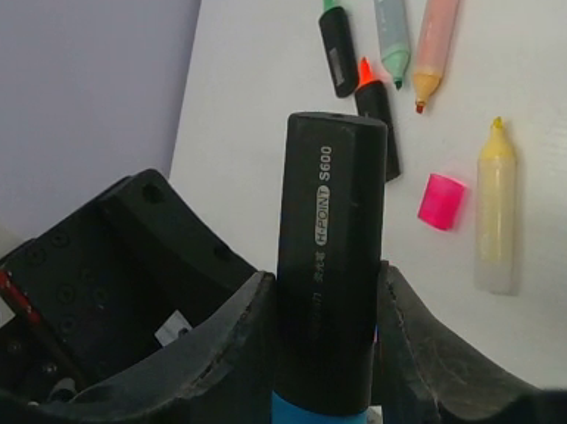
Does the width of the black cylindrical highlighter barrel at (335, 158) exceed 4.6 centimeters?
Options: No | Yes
No
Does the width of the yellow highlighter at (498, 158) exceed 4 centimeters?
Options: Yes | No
No
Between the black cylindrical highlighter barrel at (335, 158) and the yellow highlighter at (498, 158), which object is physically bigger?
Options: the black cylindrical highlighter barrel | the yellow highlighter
the yellow highlighter
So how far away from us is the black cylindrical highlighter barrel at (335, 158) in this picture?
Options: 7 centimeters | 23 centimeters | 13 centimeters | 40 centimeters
13 centimeters
